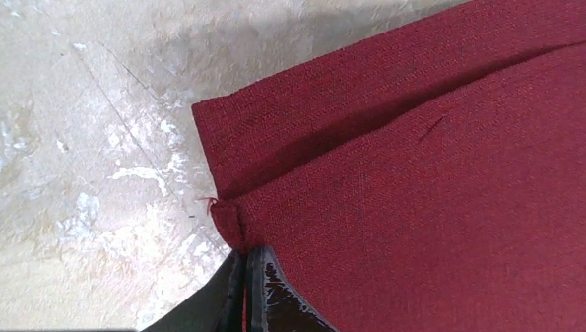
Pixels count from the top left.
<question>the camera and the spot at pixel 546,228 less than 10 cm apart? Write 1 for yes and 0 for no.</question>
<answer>0</answer>
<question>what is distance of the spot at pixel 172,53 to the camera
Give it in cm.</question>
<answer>16.7 cm</answer>
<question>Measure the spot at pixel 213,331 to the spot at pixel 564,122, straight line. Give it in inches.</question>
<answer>6.0 in</answer>
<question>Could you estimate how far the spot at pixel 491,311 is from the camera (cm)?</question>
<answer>17.8 cm</answer>
